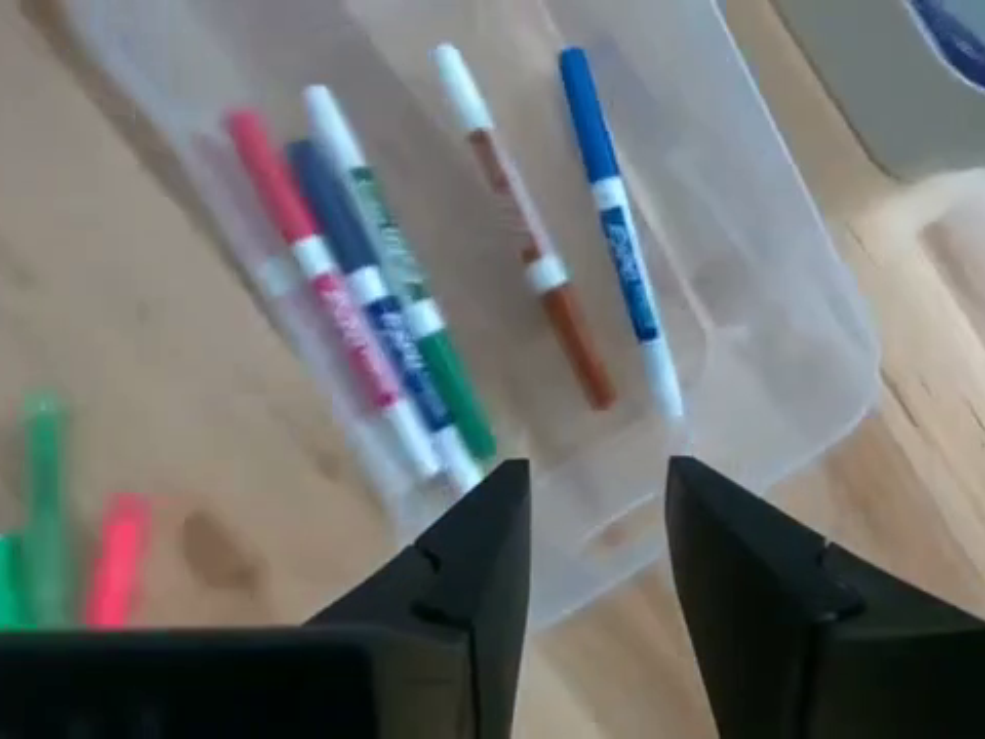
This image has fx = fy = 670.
Gripper yanks the green marker at x=403, y=274 sideways, camera view: which way does it go, left or right?
A: left
B: right
=> B
Poking the pink marker at x=267, y=167 so it moves away from the image's vertical centre line: right or left side?
A: left
B: right
=> B
